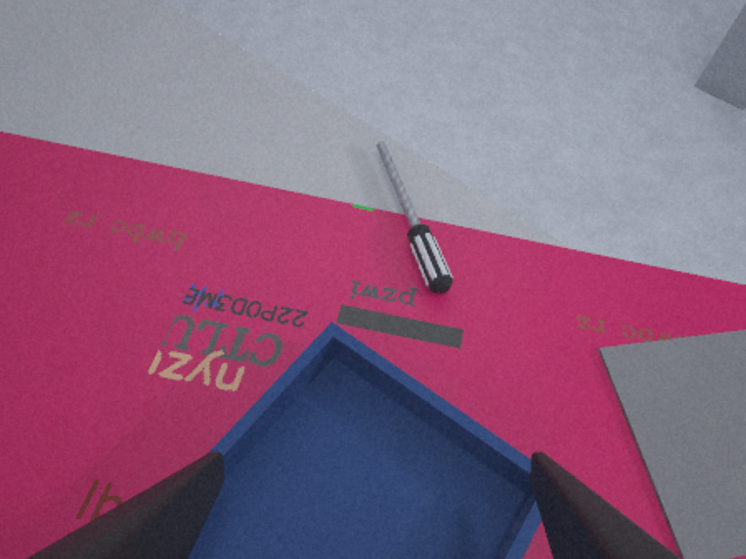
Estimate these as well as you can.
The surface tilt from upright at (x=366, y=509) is 90°.
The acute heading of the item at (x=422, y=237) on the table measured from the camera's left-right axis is 73°.
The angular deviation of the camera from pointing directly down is 34°.
